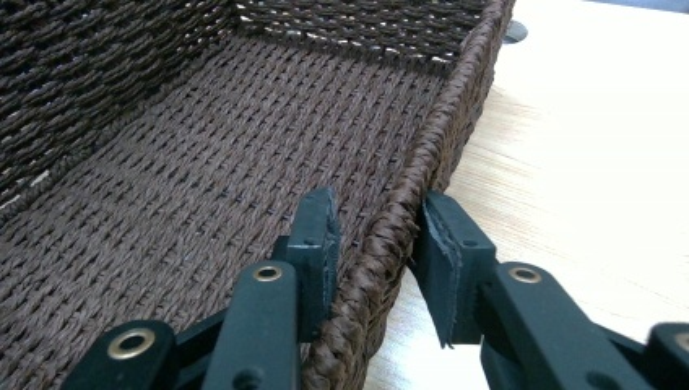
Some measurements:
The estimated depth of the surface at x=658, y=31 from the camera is 0.32 m.
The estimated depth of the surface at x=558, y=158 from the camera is 0.24 m.
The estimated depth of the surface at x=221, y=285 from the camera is 0.19 m.
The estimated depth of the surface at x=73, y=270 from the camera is 0.20 m.
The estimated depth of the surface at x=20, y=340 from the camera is 0.18 m.
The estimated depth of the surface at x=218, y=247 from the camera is 0.20 m.
